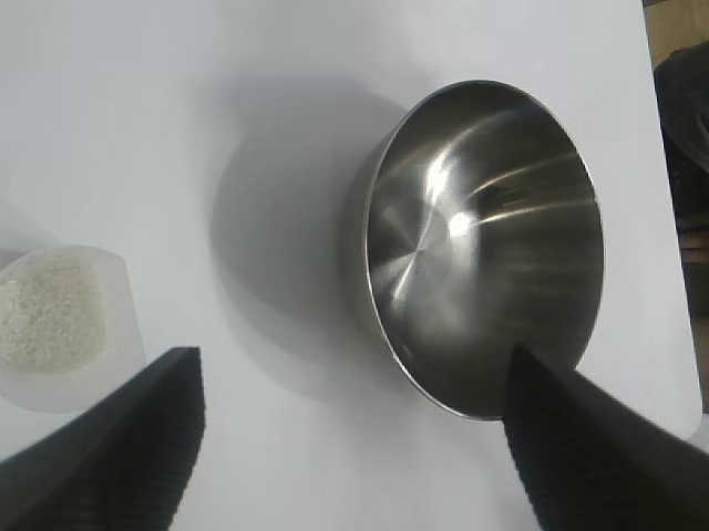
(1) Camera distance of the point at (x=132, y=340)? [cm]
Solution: 34.6 cm
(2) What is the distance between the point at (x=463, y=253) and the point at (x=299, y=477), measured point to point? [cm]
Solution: 20.7 cm
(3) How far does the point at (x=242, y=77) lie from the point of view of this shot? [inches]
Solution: 15.3 in
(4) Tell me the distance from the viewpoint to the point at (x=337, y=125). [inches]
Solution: 16.7 in
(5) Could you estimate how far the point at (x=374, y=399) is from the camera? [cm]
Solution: 44.1 cm
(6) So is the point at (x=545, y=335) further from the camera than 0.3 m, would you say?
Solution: yes
